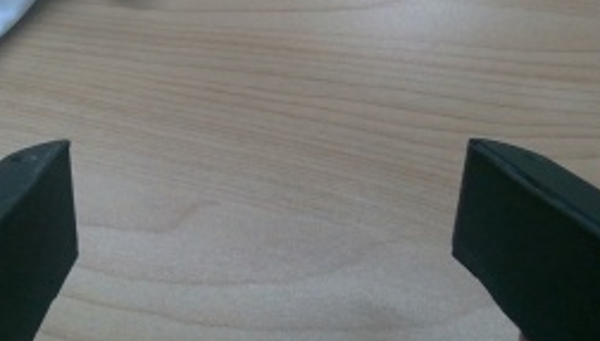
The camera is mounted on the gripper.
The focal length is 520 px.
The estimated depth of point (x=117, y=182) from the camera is 15.9 cm.
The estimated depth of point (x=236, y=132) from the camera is 16.9 cm.
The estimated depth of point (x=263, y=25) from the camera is 19.1 cm.
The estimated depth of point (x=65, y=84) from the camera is 17.6 cm.
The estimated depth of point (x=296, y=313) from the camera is 14.4 cm.
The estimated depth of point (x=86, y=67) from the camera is 18.0 cm.
